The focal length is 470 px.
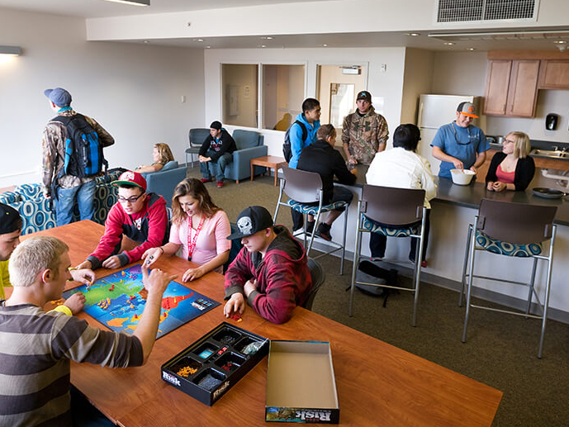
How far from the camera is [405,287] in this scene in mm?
4135

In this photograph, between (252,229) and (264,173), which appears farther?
(264,173)

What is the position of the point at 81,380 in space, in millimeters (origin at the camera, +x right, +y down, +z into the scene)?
(-718, 590, 1662)

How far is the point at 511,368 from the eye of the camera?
10.0 feet

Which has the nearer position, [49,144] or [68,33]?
[49,144]

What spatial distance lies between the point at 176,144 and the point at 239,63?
1.99 metres

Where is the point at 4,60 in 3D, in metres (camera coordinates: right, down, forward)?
(-3.88, -2.12, 6.52)

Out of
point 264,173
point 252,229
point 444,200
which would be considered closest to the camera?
point 252,229

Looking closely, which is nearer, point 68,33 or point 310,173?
point 310,173

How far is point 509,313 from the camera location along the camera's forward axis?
366cm

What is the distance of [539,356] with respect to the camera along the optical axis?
125 inches

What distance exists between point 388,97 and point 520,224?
4.46 metres

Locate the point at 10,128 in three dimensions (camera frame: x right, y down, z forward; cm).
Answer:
(-392, -122, 673)

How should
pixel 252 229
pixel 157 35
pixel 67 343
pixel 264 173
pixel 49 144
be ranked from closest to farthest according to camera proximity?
1. pixel 67 343
2. pixel 252 229
3. pixel 49 144
4. pixel 157 35
5. pixel 264 173

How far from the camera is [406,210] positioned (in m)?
3.46

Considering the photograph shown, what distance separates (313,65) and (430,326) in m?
5.58

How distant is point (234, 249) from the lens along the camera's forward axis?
295 cm

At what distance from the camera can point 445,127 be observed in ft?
14.8

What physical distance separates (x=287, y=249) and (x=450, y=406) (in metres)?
0.93

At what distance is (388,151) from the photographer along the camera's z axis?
12.4 feet

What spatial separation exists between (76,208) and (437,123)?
5.26m

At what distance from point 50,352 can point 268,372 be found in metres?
0.70

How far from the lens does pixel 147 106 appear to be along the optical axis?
336 inches
